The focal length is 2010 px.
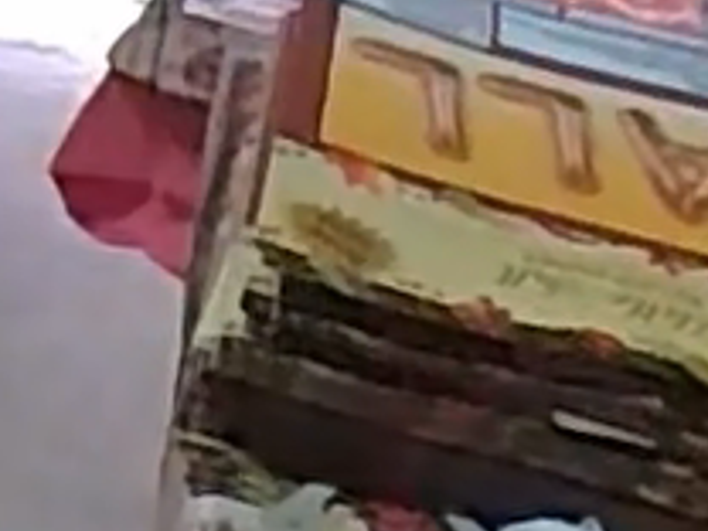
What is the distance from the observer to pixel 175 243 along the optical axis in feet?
3.12

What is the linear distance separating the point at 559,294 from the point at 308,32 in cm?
12.8

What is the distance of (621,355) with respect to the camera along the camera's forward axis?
20.36 inches

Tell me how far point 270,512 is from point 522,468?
0.217ft

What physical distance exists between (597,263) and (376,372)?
0.07m

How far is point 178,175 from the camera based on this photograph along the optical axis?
934 millimetres

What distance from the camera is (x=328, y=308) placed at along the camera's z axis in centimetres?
50.8

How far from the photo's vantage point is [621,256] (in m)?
0.55

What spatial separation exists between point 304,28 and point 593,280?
0.421ft

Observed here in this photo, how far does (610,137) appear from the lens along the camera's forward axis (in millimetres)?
585

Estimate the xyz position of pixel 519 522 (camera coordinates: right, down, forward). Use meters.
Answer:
(0.043, 0.067, 0.524)

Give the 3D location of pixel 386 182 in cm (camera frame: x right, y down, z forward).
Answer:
(0.8, -2.2, 53.4)

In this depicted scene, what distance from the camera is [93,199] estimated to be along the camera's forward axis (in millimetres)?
987

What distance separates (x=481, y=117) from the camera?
58.1 cm

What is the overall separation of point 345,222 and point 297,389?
0.04 metres

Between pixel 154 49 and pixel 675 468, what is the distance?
424 mm

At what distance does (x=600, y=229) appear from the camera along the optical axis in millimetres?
555

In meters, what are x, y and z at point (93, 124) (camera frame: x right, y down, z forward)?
(-0.121, -0.066, 0.931)
